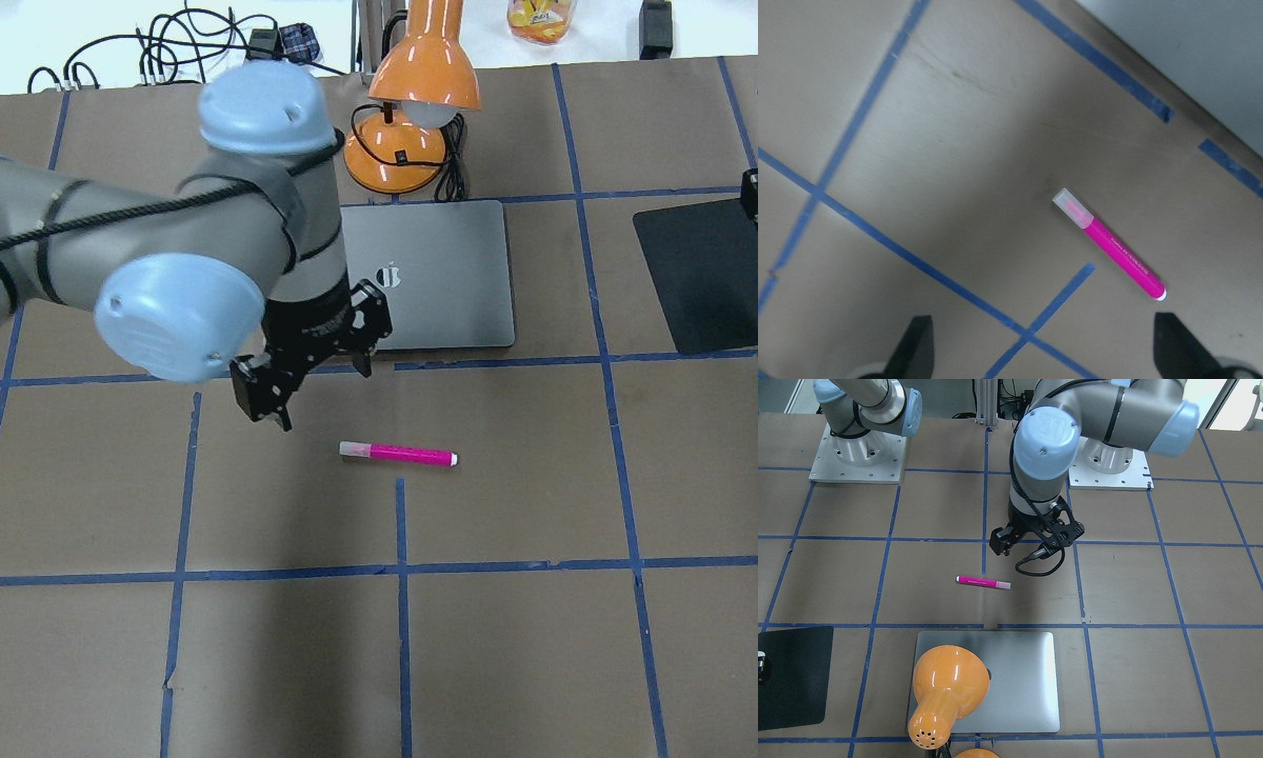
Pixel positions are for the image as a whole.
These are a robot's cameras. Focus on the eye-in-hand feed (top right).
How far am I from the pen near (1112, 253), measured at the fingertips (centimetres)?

17.4 cm

